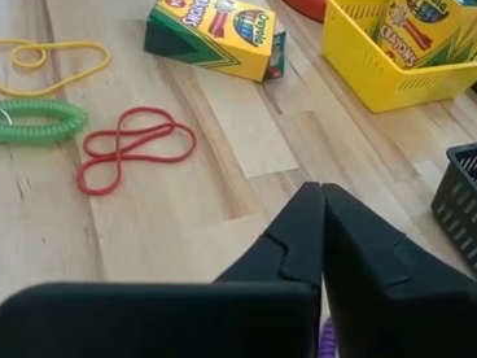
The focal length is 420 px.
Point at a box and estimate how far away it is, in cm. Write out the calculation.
Location: (210, 31)
Opposite edges: (150, 13), (283, 49)
Span in pixels = √((283 − 150)² + (49 − 13)²) = 138 px
Physical span ≈ 11.4 cm
Depth = focal length × physical span ÷ span in pixels = 420 × 11.4 ÷ 138 = 34.7 cm
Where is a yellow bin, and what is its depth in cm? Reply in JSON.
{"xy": [392, 87], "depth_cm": 33.7}
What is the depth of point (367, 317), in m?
0.065
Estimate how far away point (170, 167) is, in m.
0.260
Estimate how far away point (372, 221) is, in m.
0.081
